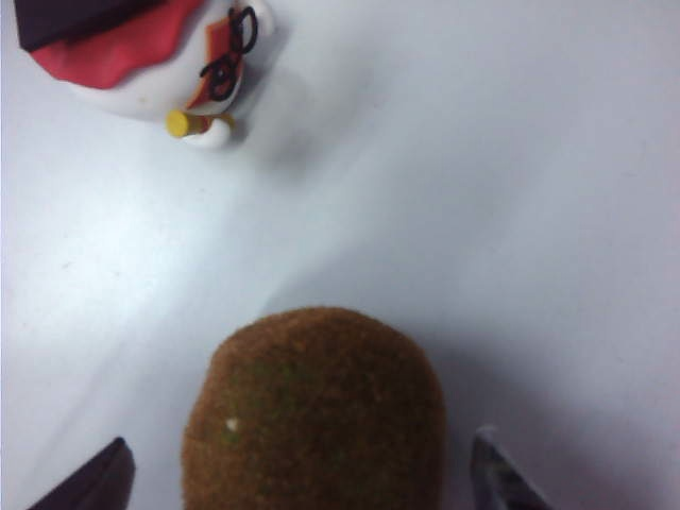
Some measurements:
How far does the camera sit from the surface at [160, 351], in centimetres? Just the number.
15.0
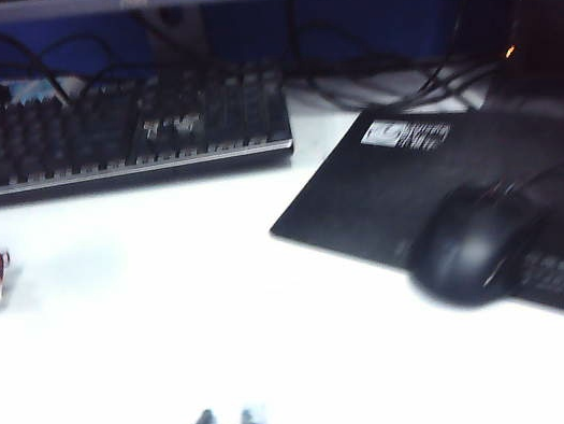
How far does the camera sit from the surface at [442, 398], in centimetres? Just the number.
25.0
